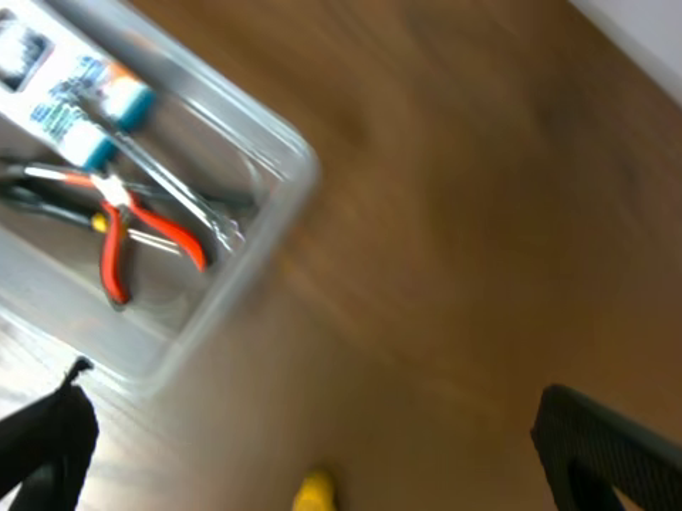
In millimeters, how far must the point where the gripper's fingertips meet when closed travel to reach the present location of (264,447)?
315

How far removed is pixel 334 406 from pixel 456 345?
0.383ft

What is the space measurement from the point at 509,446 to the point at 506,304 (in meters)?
0.13

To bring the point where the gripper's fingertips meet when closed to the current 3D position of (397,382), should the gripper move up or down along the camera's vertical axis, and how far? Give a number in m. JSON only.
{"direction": "down", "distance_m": 0.073}

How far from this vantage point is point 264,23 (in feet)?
1.20

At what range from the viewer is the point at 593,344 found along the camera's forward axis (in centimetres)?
42.4

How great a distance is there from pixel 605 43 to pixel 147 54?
388 millimetres

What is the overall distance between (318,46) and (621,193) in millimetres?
294

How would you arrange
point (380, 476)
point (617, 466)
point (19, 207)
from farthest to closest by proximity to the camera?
point (380, 476), point (19, 207), point (617, 466)

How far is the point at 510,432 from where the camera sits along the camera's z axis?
1.360ft

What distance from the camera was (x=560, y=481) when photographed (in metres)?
0.09

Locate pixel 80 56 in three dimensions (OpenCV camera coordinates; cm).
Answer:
(-18.7, -14.4, 31.7)

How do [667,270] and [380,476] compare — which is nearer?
[380,476]

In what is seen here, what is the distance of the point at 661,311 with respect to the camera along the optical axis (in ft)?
1.42

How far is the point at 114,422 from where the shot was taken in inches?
14.06

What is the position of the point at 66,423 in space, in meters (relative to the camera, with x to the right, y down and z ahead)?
(-0.051, 0.031, 0.082)

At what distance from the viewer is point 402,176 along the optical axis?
38.9 centimetres

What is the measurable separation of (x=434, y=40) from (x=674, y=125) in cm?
23.2

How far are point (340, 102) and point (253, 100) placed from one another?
0.07 m

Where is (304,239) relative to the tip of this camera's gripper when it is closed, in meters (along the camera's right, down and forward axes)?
(-0.024, -0.048, 0.283)

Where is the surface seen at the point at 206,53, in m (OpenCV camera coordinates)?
(-0.107, -0.161, 0.358)

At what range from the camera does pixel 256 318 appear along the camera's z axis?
1.226 feet

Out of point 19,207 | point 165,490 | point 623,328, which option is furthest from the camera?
point 623,328

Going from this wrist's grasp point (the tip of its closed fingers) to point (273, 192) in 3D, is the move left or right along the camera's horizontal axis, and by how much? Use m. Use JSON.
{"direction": "left", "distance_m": 0.049}

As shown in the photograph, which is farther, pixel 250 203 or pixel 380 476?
pixel 380 476

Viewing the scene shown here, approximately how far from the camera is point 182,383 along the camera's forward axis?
36.5 cm
